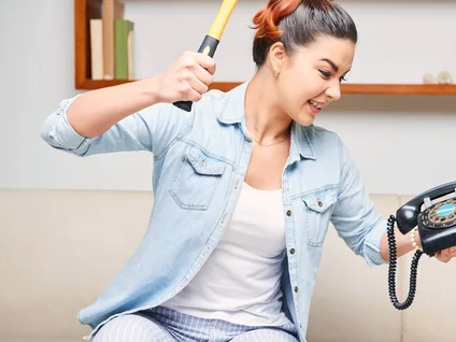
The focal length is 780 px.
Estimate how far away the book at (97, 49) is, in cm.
288.7
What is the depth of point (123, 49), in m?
2.910
